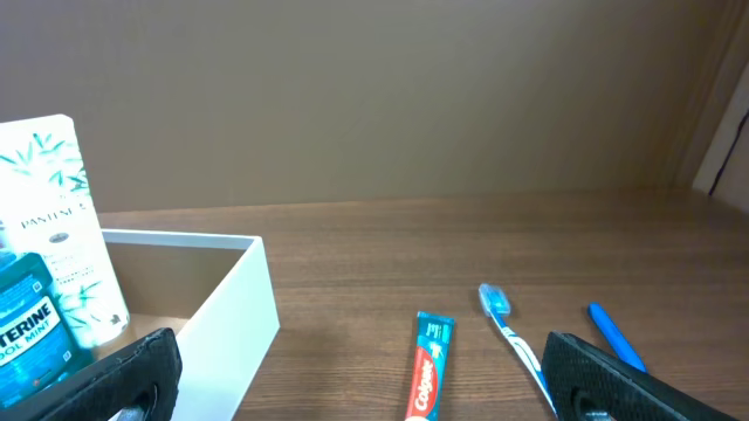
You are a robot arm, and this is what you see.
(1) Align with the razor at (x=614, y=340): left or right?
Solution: right
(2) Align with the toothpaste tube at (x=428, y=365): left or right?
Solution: right
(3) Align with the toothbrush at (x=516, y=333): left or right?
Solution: right
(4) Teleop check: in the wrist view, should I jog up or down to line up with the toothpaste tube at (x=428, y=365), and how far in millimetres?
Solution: down: 164 mm
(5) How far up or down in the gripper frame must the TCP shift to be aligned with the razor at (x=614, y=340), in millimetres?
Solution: down: 165 mm
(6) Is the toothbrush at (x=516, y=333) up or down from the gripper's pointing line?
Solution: down
